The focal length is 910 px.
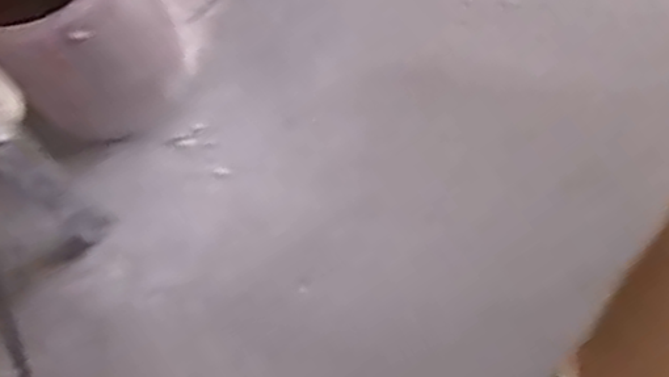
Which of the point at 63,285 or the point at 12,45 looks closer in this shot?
the point at 12,45

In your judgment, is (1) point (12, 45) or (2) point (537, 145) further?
(2) point (537, 145)

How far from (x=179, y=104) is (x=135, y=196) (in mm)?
166

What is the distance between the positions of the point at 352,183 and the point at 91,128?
42.3 centimetres

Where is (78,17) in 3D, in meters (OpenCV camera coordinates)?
(-0.340, -0.228, 1.239)

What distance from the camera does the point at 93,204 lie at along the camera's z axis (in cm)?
146.3

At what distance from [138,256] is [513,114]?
656 mm

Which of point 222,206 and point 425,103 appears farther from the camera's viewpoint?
point 425,103

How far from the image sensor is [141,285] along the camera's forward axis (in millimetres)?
1374

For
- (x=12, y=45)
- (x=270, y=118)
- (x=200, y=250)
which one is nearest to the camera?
(x=12, y=45)

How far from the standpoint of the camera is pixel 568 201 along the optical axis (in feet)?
4.851

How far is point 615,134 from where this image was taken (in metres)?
1.496

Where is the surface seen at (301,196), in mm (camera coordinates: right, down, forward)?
(-50, 11, 1420)

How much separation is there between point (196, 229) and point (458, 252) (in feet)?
1.375

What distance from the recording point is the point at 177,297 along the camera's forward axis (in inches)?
54.15

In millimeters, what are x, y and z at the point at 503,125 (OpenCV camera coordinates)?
(290, -108, 1548)

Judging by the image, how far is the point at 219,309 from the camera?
1388 millimetres

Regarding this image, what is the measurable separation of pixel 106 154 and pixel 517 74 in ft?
2.307

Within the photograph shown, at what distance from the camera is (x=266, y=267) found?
1402 millimetres

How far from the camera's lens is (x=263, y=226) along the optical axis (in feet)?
4.590

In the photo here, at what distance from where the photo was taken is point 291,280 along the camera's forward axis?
1.406 m

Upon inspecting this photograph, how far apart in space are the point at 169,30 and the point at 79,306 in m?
0.426

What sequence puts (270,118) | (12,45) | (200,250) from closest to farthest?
(12,45), (200,250), (270,118)
